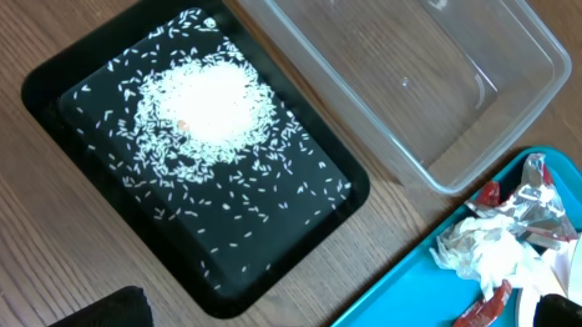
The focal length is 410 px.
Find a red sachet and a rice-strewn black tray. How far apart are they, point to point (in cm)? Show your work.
Red sachet: at (484, 312), depth ~ 40.8 cm
Rice-strewn black tray: at (232, 219), depth ~ 38.8 cm
Gap across the image ~ 26.7 cm
Depth gap = 40.8 - 38.8 = 2.0 cm
Straight-line distance = sqrt(gap across the image**2 + depth gap**2) = sqrt(26.7**2 + 2.0**2) = 26.8 cm
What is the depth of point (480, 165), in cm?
33.7
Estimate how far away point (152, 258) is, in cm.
37.3
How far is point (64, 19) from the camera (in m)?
0.383
